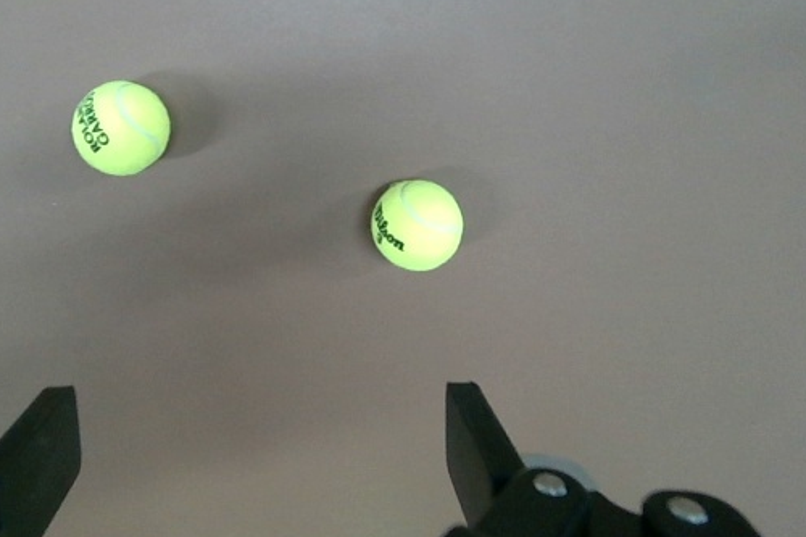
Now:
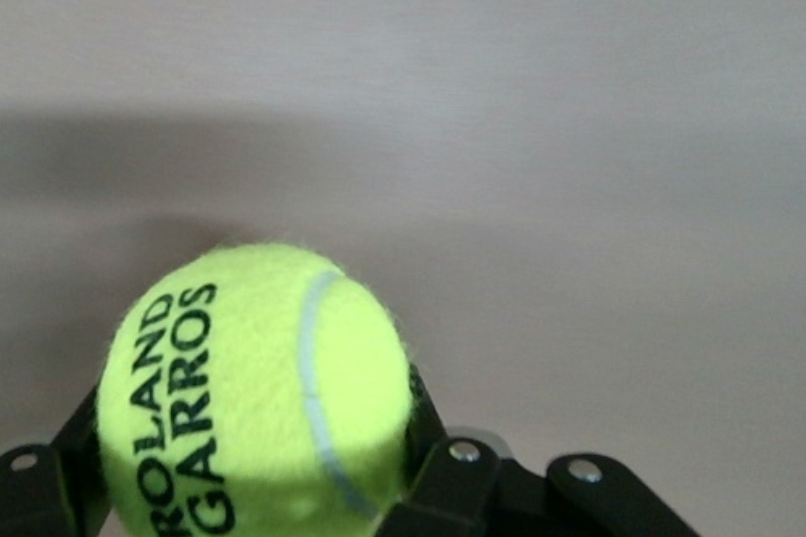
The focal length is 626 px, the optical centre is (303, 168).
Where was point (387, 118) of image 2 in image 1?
out of view
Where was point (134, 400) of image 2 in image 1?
moved
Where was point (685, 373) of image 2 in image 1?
[402, 13]
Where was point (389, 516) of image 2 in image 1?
on the gripper
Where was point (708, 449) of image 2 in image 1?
[427, 47]
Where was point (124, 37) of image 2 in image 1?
out of view
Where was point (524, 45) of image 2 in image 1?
out of view
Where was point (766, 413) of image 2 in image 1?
[451, 20]
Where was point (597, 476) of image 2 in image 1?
on the gripper
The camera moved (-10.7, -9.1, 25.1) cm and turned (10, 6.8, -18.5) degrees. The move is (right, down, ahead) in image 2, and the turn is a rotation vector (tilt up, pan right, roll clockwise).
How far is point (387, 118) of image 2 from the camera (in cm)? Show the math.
Match in image 1: out of view, so can't triangulate
Estimated depth ~ 21.7 cm
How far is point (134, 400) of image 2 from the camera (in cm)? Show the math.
Match in image 1: it moved, so can't triangulate
Estimated depth ~ 11.2 cm
